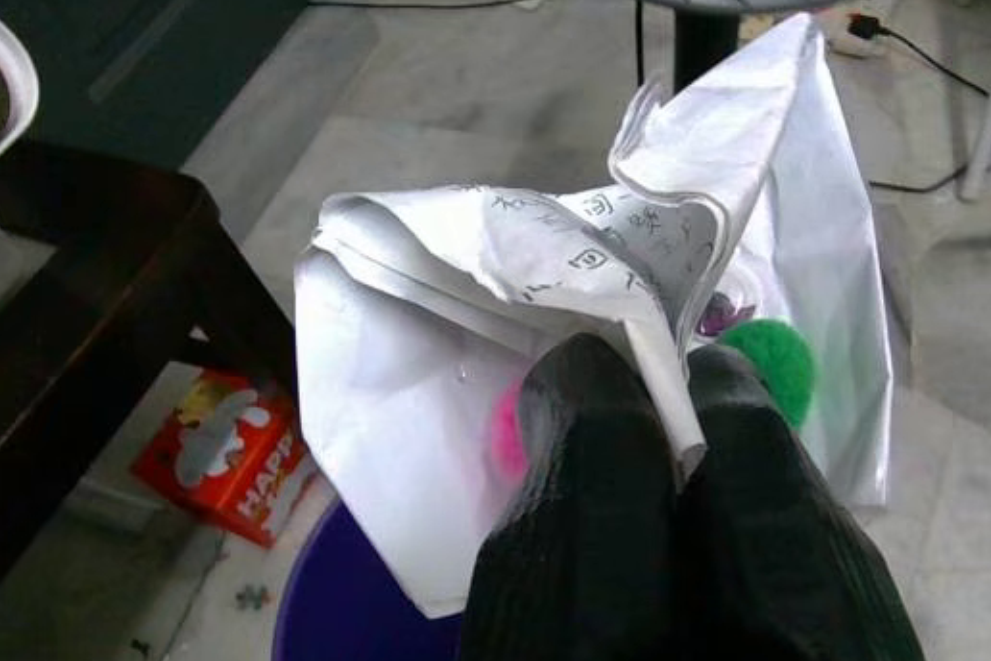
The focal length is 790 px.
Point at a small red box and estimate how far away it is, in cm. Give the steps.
Pixel: (227, 456)
Endpoints: (173, 412), (299, 496)
Size in pixels = sqrt((299 - 173)**2 + (496 - 412)**2) = 151 px
Actual size ~ 14.5 cm
Distance = focal length * actual size / size in pixels = 790 * 14.5 / 151 = 75.9 cm
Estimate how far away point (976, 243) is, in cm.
91.4
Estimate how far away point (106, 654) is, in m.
0.752
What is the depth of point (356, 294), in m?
0.114
